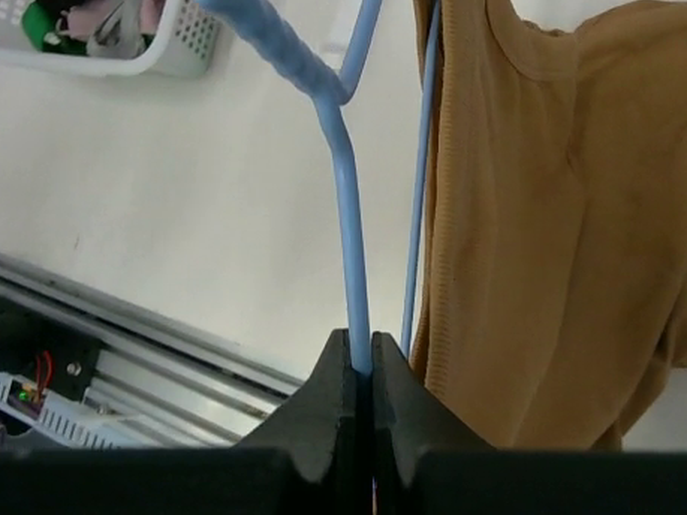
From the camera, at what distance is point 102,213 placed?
657 mm

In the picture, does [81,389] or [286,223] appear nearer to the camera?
[286,223]

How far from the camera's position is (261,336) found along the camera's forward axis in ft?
1.818

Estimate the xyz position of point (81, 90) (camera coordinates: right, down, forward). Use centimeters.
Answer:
(-30.4, -19.4, 69.6)

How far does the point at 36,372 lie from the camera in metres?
0.652

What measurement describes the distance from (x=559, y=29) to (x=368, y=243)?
239 mm

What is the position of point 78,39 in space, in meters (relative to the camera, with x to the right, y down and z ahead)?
(-0.268, -0.221, 0.605)

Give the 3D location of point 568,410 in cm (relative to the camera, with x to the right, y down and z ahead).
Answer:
(15.6, 10.7, 39.9)

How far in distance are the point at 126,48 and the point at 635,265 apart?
1.632 feet

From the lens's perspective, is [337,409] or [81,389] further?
[81,389]

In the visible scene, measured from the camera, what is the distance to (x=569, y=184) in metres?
0.408

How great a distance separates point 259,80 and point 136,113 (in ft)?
0.515

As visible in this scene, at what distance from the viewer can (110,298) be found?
2.097ft

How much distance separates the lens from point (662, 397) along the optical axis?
0.411 m

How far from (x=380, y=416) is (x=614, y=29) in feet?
1.436

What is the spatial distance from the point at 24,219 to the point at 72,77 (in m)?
0.177

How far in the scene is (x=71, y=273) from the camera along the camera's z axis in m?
0.665

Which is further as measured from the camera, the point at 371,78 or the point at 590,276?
the point at 371,78

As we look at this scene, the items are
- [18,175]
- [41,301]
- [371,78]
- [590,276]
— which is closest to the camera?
[590,276]

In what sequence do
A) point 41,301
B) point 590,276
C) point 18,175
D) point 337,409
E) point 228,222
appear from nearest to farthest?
point 337,409
point 590,276
point 228,222
point 41,301
point 18,175

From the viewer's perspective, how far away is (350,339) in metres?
0.127

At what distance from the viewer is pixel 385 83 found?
1.752 ft

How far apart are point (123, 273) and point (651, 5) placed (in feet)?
1.807
